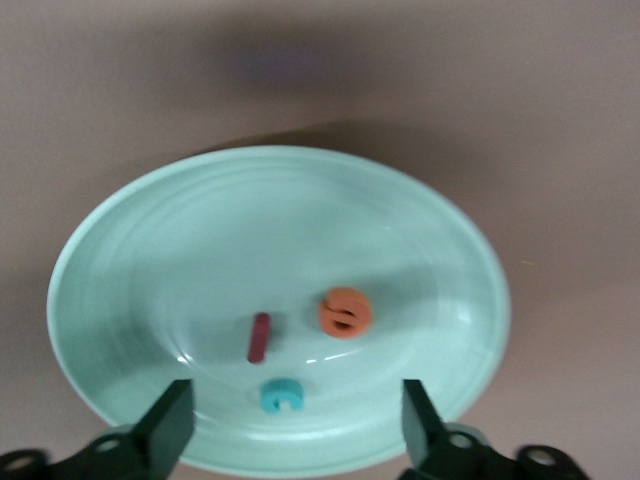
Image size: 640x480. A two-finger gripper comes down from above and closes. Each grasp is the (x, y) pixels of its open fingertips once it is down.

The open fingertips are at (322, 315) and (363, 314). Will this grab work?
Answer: No

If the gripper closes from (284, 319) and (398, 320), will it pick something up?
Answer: Yes

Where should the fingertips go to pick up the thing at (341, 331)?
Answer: [[294, 318], [392, 305]]

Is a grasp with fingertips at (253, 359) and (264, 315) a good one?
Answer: No

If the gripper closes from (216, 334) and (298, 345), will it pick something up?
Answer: Yes

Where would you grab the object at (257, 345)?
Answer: [[227, 336], [290, 340]]

